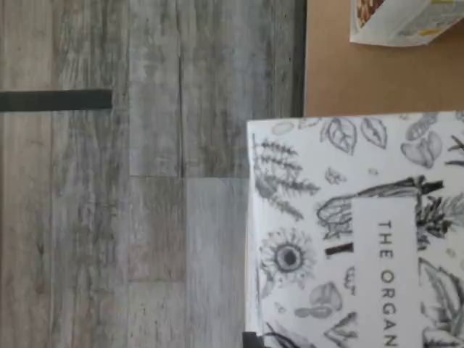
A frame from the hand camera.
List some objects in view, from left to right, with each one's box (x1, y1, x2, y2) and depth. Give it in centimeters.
brown cardboard box: [305, 0, 464, 117], 32.8 cm
white food package: [350, 0, 464, 47], 27.5 cm

